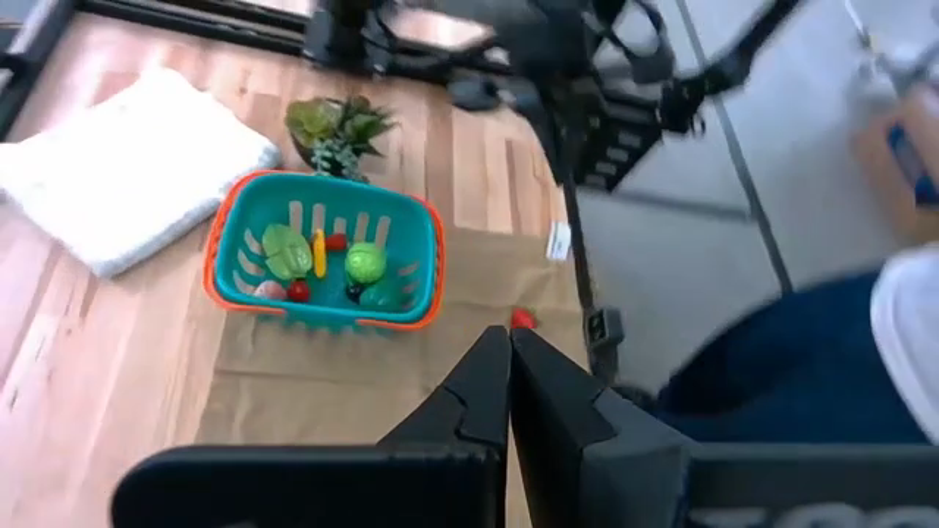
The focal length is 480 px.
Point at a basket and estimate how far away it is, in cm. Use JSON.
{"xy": [308, 203], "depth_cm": 55.3}
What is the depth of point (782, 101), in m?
2.772
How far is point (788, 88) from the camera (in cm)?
286.4
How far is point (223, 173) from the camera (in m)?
0.575
